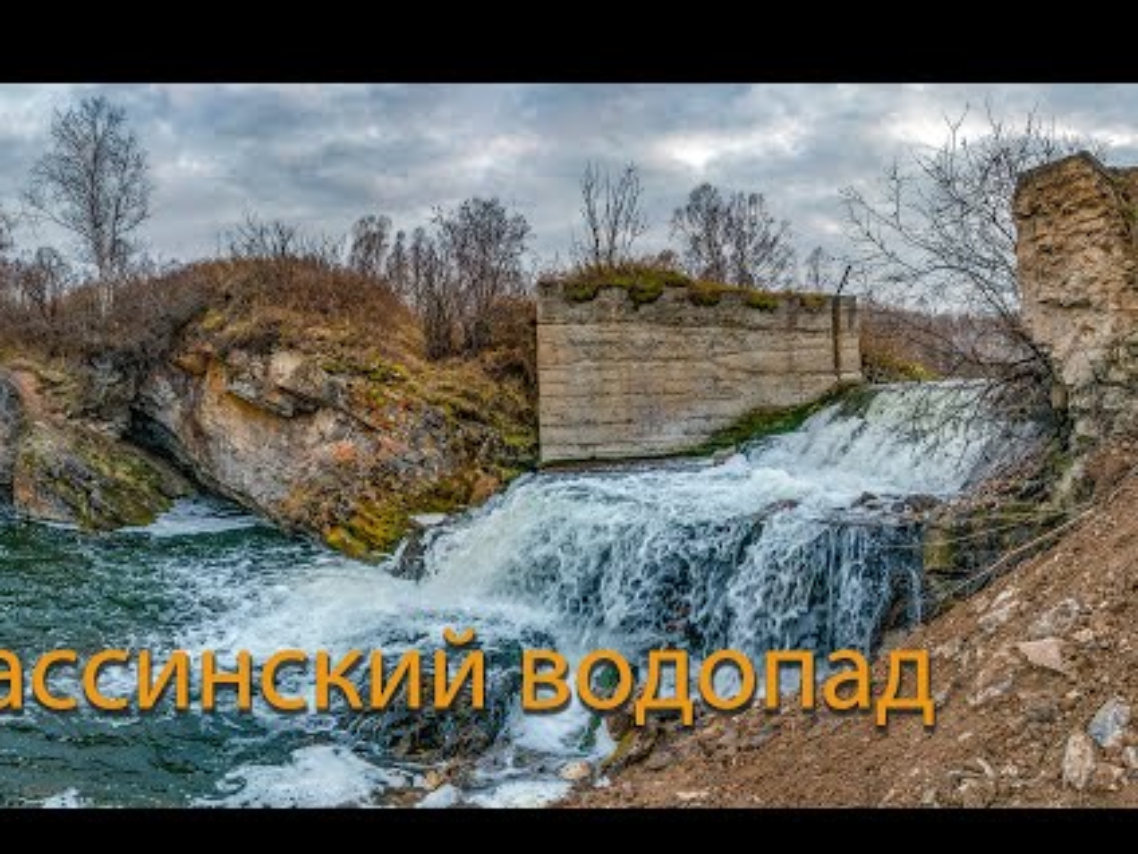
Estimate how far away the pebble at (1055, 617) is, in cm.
409.0
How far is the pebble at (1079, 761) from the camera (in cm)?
328.1
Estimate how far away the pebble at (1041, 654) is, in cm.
389.3
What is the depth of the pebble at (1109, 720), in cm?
335.0
